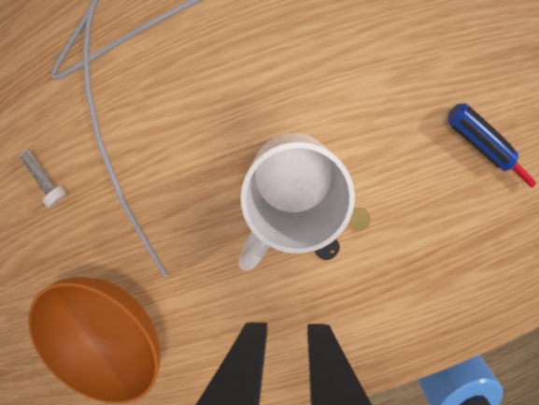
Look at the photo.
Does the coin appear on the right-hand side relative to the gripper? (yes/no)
Yes
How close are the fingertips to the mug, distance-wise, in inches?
~7.8 in
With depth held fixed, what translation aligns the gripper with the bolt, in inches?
Left: 8.7 in / up: 0.7 in
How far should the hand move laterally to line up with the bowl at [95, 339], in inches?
Left: 8.0 in
